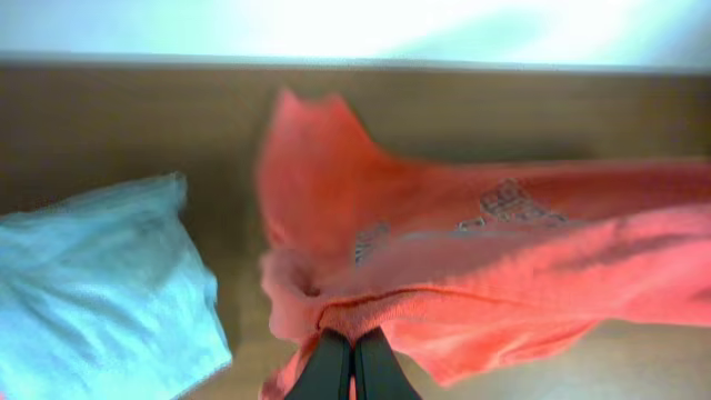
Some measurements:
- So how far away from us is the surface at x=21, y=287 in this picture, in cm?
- 28.9 cm
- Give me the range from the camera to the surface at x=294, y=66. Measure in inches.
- 23.2 in
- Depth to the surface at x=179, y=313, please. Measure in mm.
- 357 mm
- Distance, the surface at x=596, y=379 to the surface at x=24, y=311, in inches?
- 24.9 in
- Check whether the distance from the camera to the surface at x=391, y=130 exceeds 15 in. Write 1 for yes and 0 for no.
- 1
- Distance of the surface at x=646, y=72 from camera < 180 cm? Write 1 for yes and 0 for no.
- 1
